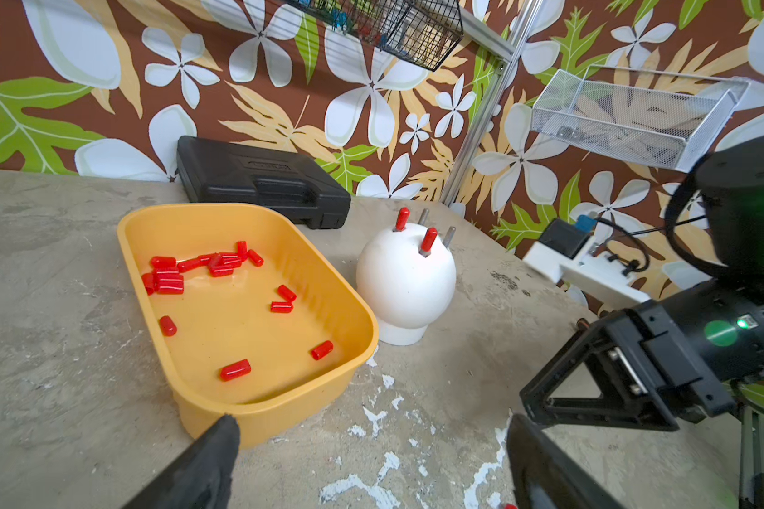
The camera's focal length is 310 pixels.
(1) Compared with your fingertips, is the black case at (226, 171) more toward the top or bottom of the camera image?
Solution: top
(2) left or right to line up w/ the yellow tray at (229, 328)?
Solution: left
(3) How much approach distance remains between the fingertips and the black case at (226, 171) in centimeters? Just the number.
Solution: 37
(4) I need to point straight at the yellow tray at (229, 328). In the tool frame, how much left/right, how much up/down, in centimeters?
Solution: left by 14, down by 10
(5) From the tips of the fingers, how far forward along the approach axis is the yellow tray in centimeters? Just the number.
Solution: 17
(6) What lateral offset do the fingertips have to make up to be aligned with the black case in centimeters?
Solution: left by 21
